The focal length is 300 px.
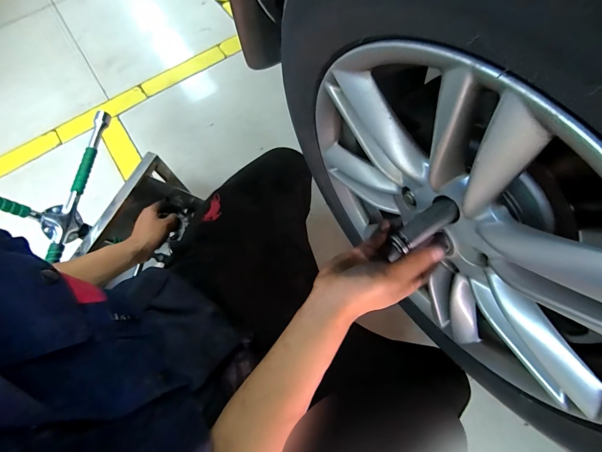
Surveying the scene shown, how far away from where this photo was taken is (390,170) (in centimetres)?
38.4

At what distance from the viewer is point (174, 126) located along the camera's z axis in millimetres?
963

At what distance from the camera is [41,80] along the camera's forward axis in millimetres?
1033

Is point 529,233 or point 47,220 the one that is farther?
point 47,220

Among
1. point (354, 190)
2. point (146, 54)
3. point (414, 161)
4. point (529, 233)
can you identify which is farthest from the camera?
point (146, 54)

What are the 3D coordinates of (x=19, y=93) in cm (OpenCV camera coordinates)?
(-96.1, -45.3, 101.6)

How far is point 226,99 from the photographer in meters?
0.99

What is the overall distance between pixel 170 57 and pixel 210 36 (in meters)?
0.17

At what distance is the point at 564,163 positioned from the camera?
0.939ft

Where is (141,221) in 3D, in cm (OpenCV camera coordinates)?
(-29.8, -0.9, 55.7)

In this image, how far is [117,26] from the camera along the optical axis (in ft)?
3.60

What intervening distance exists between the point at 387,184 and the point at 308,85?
0.17 meters

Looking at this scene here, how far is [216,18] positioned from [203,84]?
29.8 cm

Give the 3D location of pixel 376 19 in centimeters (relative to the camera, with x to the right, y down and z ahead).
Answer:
(5.6, -15.3, 22.1)

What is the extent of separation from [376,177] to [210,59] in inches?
36.08

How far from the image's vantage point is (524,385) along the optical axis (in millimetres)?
381

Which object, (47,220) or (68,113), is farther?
(68,113)

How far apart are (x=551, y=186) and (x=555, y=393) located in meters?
0.23

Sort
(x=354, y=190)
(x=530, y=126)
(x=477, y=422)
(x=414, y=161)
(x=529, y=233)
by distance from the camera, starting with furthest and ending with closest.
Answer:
(x=477, y=422)
(x=354, y=190)
(x=414, y=161)
(x=529, y=233)
(x=530, y=126)

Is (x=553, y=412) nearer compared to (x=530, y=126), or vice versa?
(x=530, y=126)

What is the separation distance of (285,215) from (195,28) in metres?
0.98

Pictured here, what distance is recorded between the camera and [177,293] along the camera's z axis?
420 millimetres

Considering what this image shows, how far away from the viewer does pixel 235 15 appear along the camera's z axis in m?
0.46
